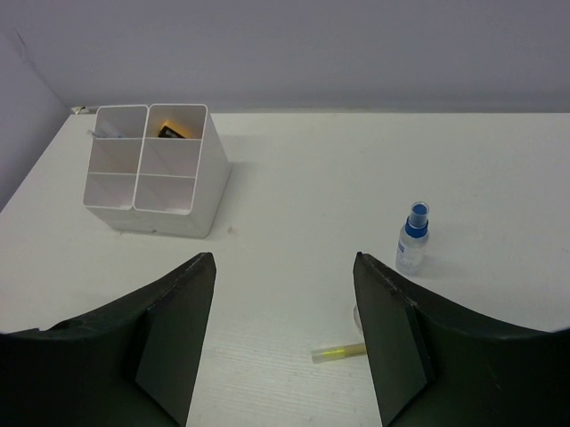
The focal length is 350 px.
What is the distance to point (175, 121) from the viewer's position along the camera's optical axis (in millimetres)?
540

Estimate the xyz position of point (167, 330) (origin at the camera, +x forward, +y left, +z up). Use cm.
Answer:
(9.4, 3.1, -3.2)

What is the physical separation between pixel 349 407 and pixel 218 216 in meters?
0.323

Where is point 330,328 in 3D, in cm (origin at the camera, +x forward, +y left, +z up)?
(42.8, -6.0, -14.3)

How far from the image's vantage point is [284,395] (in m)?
0.398

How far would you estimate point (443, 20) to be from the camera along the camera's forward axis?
48.8 centimetres

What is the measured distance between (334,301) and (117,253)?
0.351 m

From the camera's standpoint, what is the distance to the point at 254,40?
0.580 meters

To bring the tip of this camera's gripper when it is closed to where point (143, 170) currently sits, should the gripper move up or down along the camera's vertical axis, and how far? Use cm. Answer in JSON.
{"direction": "up", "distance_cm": 8.3}

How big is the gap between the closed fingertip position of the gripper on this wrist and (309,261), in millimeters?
341

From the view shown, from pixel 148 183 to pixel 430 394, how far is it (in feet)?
1.686

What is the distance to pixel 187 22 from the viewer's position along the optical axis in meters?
0.577

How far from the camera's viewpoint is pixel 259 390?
0.405m

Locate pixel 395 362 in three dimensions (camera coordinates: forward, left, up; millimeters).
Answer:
(91, -30, -39)

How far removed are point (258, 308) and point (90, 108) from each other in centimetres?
66.2

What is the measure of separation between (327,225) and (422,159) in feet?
0.603

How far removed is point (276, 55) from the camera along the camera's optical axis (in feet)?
1.959

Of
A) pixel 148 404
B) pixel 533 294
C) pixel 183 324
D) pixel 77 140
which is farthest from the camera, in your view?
pixel 77 140

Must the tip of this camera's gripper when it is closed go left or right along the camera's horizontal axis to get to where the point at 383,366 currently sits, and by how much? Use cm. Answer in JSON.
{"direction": "right", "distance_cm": 3.0}

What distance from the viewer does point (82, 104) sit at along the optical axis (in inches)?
32.23

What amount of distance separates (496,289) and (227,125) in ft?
1.681

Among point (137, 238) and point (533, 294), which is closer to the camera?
point (533, 294)

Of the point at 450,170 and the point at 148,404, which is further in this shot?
the point at 450,170

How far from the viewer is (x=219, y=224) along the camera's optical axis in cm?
54.9

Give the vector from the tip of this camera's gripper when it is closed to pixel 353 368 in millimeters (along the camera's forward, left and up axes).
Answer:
(250, -81, -158)

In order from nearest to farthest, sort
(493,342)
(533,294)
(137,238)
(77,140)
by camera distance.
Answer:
(493,342) → (533,294) → (137,238) → (77,140)
